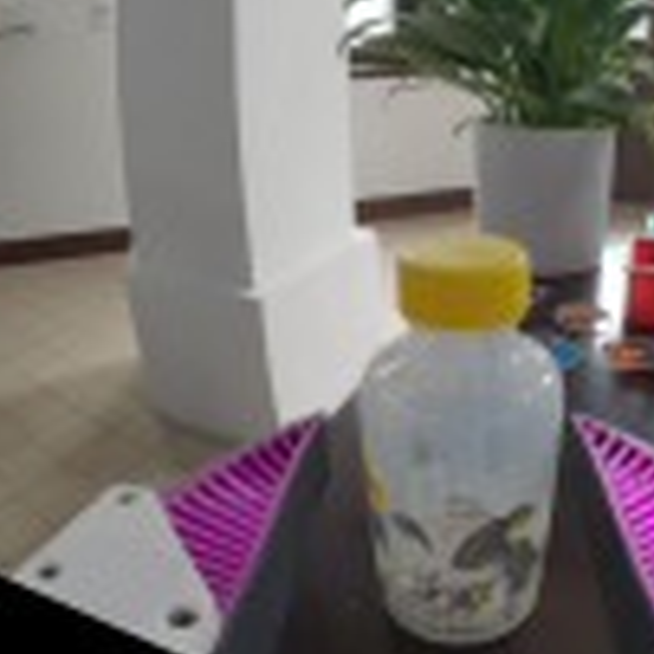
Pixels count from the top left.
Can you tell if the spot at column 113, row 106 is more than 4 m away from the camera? no
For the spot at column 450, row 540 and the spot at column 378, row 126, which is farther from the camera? spot at column 378, row 126
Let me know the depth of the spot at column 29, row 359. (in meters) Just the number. 2.01
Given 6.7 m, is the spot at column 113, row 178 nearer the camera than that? yes
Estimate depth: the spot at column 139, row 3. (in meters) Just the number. 1.17
